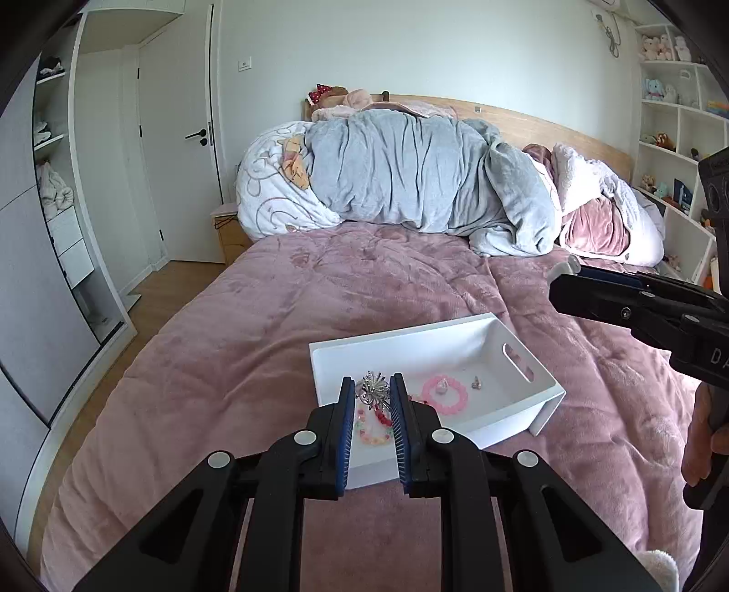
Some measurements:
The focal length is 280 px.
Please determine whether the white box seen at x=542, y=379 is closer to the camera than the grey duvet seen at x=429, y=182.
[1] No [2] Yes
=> [2]
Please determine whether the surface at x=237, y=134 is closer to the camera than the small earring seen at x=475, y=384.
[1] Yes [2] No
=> [2]
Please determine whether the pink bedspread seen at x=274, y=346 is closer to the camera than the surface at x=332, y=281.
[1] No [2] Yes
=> [2]
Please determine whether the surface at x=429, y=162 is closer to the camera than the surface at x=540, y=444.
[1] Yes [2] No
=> [2]
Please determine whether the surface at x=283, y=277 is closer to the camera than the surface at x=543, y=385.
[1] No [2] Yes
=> [1]
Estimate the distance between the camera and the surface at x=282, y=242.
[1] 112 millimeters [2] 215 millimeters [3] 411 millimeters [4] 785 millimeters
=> [4]
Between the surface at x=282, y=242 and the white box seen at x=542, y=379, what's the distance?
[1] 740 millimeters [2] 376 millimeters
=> [1]
